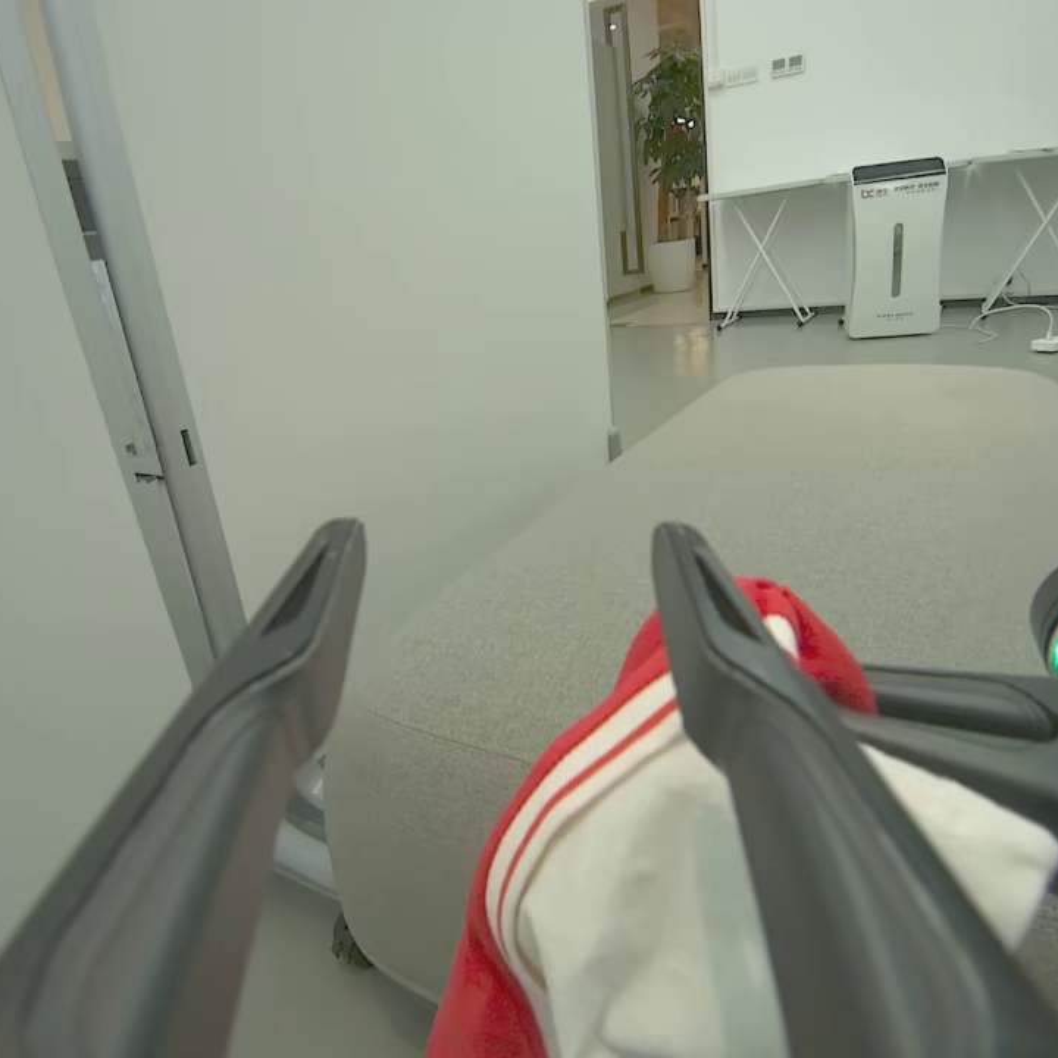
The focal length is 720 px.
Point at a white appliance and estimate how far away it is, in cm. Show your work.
Location: (900, 188)
Endpoints: (852, 246), (940, 249)
Apparent span = sqrt((940 - 852)**2 + (249 - 246)**2) = 88 px
Actual span ~ 34.2 cm
Depth = focal length * actual span / apparent span = 720 * 34.2 / 88 = 279.8 cm
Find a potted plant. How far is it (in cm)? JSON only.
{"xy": [670, 97], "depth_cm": 410.7}
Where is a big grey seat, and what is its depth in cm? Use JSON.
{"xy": [886, 487], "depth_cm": 66.5}
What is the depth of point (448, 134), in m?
0.957
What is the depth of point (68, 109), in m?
0.565
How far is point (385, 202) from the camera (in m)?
0.870
